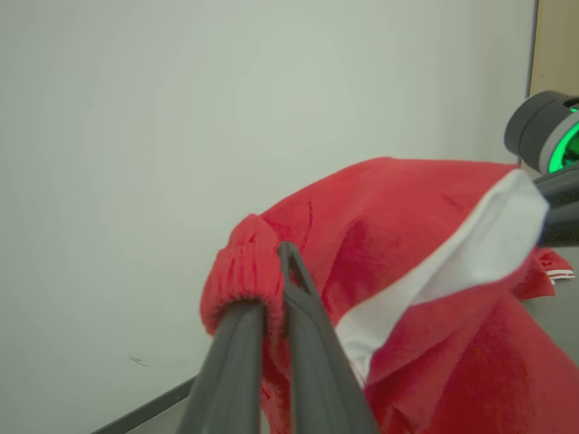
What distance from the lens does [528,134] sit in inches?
7.42

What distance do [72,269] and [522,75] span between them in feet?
6.59

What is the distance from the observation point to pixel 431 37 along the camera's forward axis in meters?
1.02

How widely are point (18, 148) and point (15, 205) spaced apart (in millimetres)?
106

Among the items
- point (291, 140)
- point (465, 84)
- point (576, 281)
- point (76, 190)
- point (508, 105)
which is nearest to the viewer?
point (576, 281)

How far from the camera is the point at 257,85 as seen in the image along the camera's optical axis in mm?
719

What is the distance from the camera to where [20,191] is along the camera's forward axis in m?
0.52

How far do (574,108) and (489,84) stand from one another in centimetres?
144.9

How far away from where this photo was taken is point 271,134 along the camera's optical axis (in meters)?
0.77

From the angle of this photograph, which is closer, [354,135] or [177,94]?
[177,94]

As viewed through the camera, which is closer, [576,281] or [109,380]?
[576,281]

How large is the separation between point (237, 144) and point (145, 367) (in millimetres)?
604

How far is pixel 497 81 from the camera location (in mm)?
1336

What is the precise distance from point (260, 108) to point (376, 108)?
0.42 metres

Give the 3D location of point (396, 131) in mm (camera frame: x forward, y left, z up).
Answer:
(1035, -375, 301)

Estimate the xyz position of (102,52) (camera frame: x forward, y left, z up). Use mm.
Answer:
(532, 357, 316)

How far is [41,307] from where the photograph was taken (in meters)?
0.57

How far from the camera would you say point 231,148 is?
28.35 inches

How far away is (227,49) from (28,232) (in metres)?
0.56

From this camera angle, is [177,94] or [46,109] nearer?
[46,109]

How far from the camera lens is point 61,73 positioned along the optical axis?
507 mm

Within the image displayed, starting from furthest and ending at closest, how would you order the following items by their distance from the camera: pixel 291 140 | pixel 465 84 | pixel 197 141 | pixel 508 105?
pixel 508 105
pixel 465 84
pixel 291 140
pixel 197 141

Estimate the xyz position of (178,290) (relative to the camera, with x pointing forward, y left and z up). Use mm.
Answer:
(729, 274, -184)
